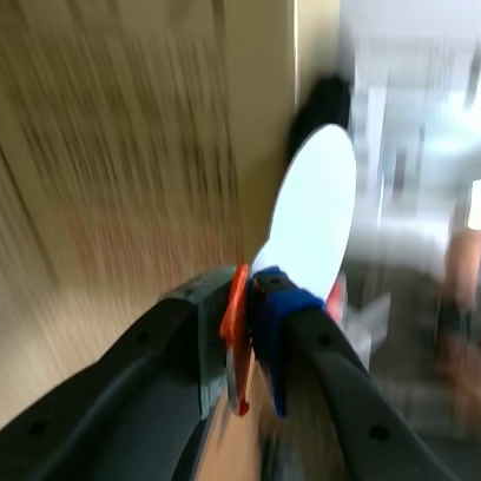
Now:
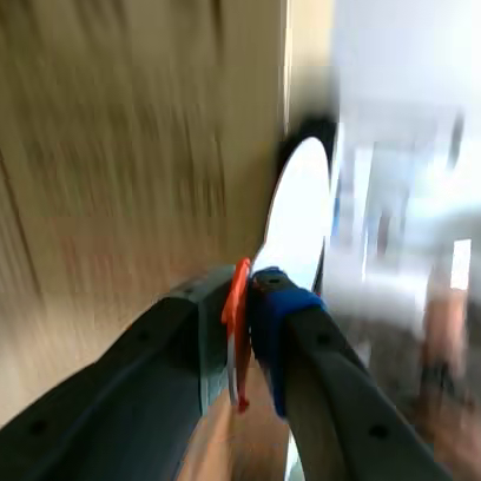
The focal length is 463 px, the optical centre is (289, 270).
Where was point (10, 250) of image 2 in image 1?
[20, 238]
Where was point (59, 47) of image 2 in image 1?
[48, 28]
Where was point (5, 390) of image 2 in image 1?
[29, 374]
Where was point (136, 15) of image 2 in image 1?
out of view
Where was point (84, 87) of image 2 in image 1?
[79, 70]
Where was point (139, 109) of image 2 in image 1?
[139, 91]
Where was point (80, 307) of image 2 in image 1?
[96, 289]
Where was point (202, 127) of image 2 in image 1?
[207, 110]
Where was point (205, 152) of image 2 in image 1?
[212, 135]
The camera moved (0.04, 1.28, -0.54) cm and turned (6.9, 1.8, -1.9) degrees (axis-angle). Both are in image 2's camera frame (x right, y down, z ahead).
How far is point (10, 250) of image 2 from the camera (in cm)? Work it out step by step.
Match in image 1: (20, 238)
Lens distortion: too large to triangulate
Estimated depth ≈ 17.2 cm
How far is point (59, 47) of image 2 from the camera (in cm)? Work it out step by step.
Match in image 1: (48, 28)
Lens distortion: too large to triangulate
Estimated depth ≈ 13.3 cm
